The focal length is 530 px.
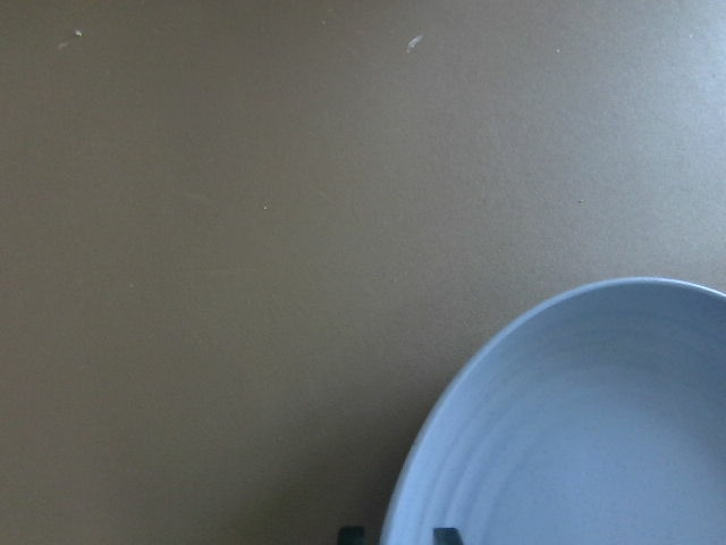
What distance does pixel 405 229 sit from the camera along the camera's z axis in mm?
206

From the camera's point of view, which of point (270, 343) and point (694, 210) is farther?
point (694, 210)

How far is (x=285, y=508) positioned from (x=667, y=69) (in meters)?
0.28

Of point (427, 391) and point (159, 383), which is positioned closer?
point (159, 383)

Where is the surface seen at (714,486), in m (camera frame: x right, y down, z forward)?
(0.138, 0.083, 0.206)

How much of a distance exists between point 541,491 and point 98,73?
0.22 m

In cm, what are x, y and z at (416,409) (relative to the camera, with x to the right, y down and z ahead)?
(1.9, 4.8, 18.8)

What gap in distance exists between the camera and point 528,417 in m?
0.19

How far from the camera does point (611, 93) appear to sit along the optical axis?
0.841 feet

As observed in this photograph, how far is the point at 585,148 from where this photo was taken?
242 mm

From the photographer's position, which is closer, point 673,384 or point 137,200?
point 137,200

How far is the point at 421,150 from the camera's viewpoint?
0.22m

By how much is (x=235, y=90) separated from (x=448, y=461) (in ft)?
0.51

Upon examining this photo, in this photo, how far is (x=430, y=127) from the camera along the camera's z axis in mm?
222

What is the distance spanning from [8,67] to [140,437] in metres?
0.13

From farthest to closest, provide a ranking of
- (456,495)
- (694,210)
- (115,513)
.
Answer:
1. (694,210)
2. (456,495)
3. (115,513)

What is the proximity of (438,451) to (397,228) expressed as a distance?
0.272ft

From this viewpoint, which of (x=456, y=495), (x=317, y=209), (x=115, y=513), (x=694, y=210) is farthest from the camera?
(x=694, y=210)

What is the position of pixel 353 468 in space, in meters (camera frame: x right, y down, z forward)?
(-0.003, 0.065, 0.177)

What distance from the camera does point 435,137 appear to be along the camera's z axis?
22.1 cm

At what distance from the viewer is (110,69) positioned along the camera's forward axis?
19.0 centimetres

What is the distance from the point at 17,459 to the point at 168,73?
0.454 ft

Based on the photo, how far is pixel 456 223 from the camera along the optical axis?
0.699ft
